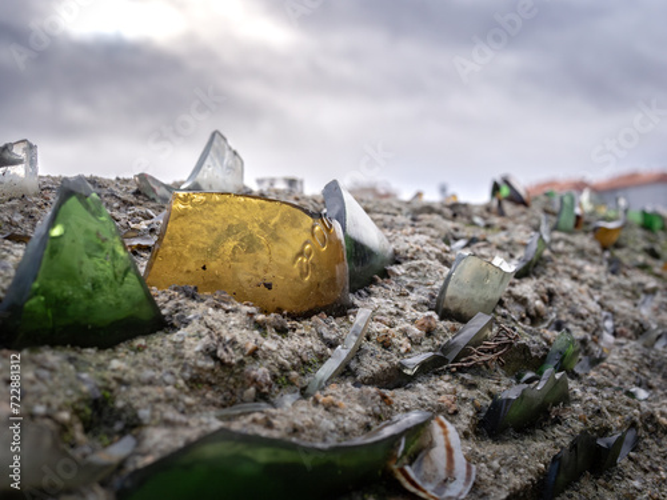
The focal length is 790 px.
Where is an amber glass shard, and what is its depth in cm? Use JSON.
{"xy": [250, 251], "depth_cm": 24.4}
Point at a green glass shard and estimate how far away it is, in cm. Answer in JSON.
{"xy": [358, 236], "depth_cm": 28.7}
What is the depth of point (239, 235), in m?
0.243
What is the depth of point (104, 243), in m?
0.211
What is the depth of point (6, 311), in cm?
19.5
